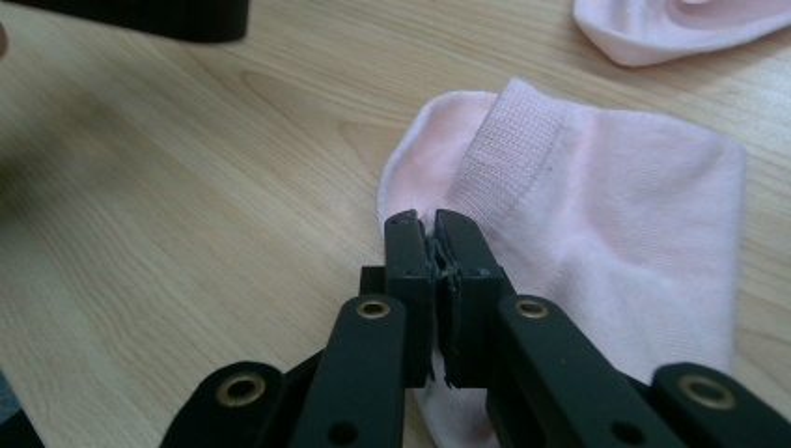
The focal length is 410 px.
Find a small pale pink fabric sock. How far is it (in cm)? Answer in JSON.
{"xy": [599, 191], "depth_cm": 10.6}
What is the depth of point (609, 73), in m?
0.14
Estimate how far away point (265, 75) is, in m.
0.17
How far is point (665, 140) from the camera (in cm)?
10.3
